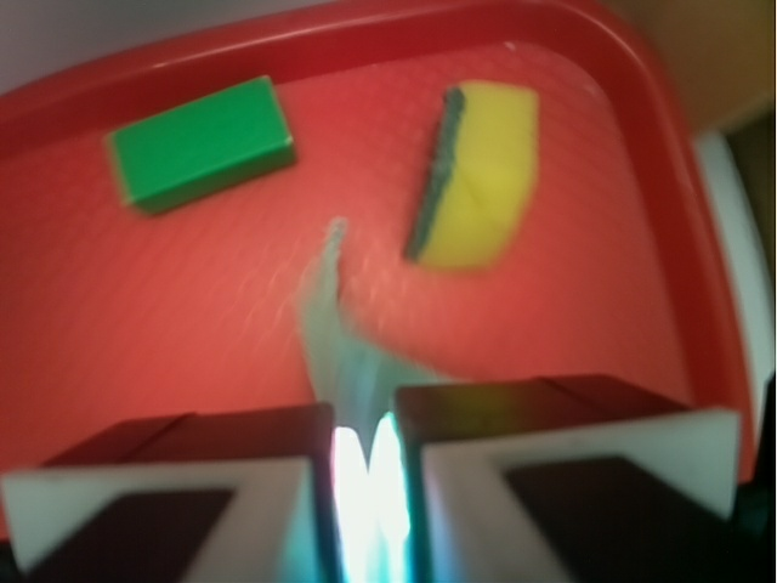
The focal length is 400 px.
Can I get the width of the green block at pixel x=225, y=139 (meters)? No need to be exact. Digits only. 0.03
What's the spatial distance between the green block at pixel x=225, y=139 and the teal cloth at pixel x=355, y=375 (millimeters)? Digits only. 91
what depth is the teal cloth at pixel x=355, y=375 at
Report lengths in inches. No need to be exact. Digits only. 5
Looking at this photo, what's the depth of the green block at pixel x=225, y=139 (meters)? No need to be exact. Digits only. 0.13
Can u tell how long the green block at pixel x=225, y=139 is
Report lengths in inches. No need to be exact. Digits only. 2
